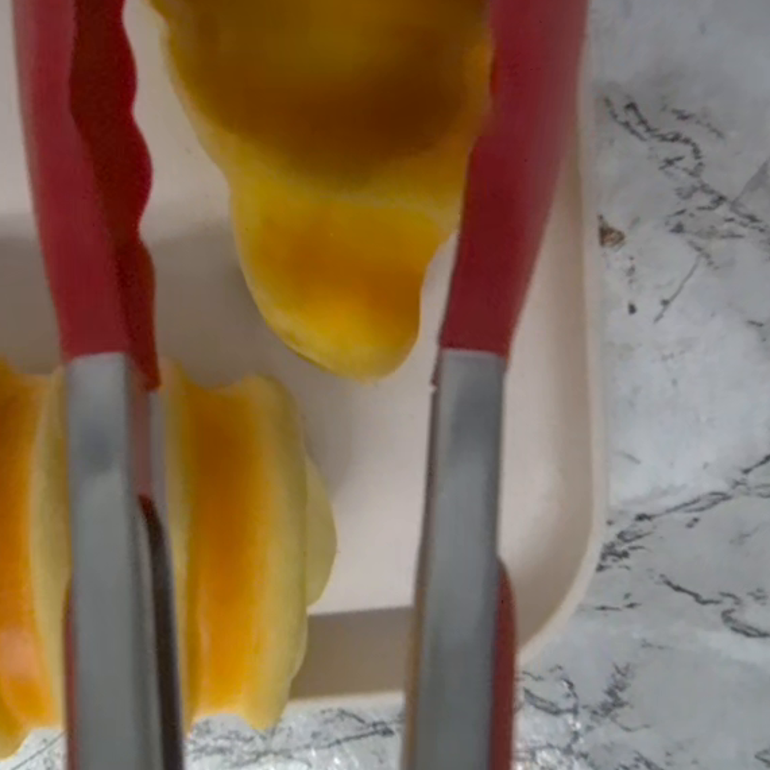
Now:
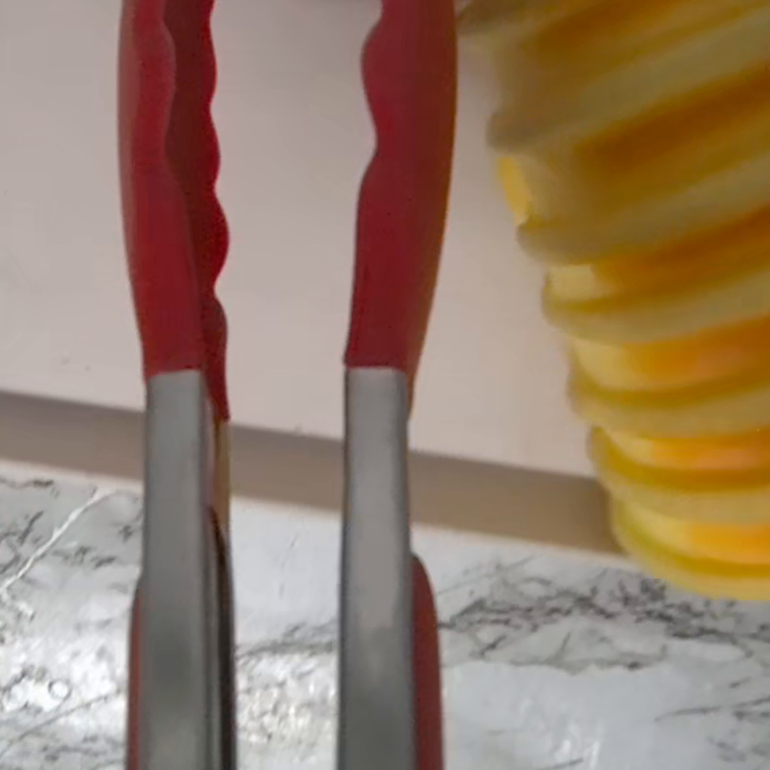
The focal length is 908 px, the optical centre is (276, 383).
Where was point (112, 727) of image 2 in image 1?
out of view
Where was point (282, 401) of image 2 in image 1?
out of view
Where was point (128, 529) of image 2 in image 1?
out of view
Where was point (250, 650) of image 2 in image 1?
out of view
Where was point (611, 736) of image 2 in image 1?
out of view
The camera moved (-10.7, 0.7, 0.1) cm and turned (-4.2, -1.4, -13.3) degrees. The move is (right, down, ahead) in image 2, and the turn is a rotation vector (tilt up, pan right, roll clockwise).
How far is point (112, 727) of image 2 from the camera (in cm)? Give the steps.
In image 1: out of view, so can't triangulate
Depth by eye ≈ 21.9 cm
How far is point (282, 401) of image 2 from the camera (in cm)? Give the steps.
In image 1: out of view, so can't triangulate
Depth by eye ≈ 19.2 cm
